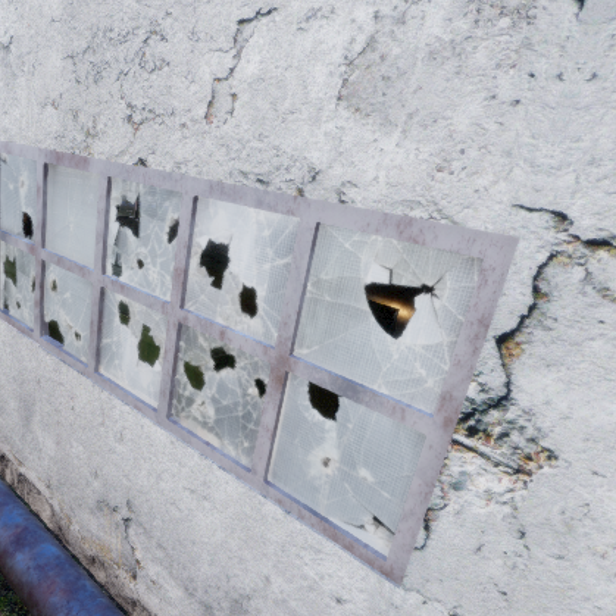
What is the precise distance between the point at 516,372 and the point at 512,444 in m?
0.43

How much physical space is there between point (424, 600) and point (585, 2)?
3.59 metres

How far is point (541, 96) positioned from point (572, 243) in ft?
2.53

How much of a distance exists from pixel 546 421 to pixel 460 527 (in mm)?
894

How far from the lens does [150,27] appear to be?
414cm

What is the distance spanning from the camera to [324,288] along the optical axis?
37.2ft

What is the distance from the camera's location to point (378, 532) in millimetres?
7831

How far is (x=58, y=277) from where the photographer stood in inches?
307

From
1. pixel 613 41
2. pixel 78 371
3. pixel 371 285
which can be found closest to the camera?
pixel 613 41

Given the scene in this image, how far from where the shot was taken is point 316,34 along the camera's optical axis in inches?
130

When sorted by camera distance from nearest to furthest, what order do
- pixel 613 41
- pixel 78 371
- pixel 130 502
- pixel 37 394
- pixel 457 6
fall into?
pixel 613 41, pixel 457 6, pixel 130 502, pixel 78 371, pixel 37 394

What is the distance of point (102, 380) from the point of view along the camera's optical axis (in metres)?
5.19

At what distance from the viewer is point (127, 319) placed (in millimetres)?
6560

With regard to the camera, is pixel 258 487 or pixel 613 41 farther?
pixel 258 487

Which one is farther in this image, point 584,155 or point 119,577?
point 119,577

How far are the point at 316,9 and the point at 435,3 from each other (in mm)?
814

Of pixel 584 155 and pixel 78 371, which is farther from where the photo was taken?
pixel 78 371

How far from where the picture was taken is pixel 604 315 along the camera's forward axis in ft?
8.53

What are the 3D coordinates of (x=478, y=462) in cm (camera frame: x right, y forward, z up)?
(102, 299, -95)

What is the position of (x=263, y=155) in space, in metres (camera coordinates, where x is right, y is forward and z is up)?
(-0.35, 3.62, 1.15)

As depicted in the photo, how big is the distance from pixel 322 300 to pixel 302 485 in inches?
149

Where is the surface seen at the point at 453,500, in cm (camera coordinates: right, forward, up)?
(91, 309, -124)

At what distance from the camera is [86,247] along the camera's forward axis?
738 inches
